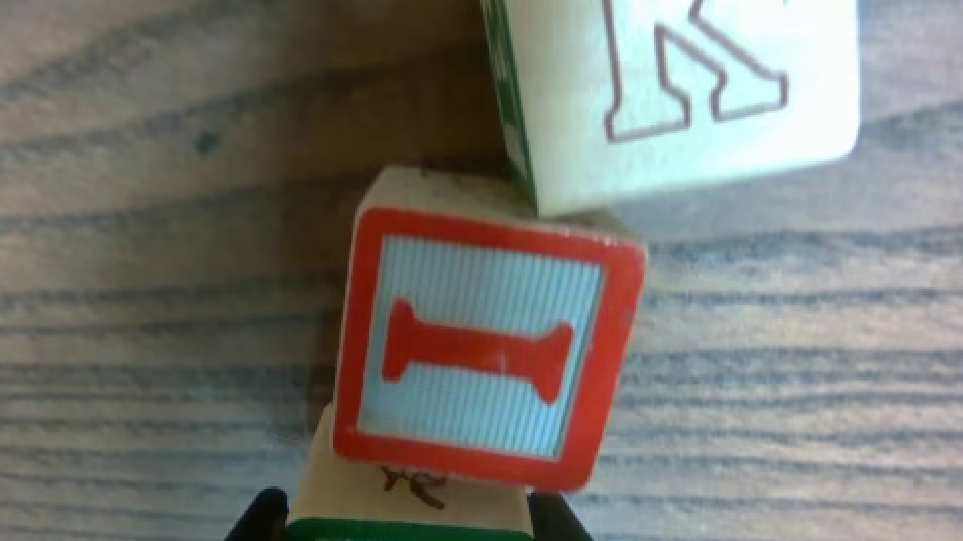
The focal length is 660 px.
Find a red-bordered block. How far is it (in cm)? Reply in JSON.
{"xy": [491, 293], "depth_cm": 6.6}
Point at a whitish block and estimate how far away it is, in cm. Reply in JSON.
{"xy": [671, 35], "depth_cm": 5.8}
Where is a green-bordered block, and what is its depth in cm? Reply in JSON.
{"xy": [410, 539], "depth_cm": 7.6}
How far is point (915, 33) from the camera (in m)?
0.08
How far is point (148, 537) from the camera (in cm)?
11.7
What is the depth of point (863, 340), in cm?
9.6
